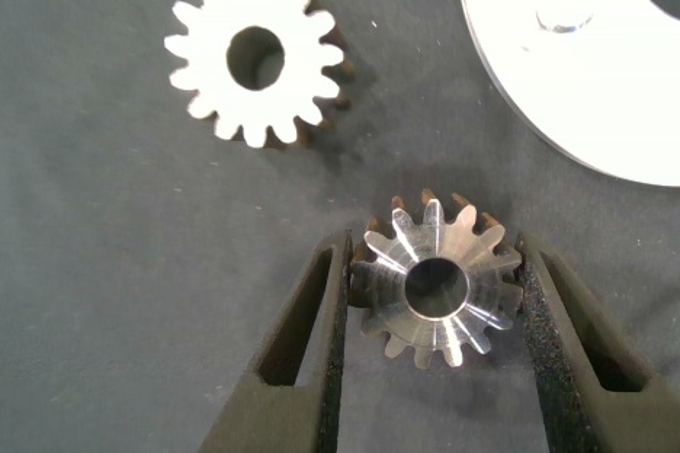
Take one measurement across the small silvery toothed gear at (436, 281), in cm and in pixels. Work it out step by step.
Real span ~ 3.9 cm
Endpoints: (436, 198), (436, 350)
Span in the image = 350 - 198 = 152 px
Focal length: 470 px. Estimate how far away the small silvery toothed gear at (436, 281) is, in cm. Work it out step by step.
Depth = focal length * real span / span in the image = 470 * 3.9 / 152 = 12.1 cm
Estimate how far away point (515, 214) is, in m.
0.148
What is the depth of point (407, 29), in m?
0.135
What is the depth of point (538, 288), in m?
0.103
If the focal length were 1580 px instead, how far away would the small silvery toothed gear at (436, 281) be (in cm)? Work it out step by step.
Depth = focal length * real span / span in the image = 1580 * 3.9 / 152 = 40.5 cm
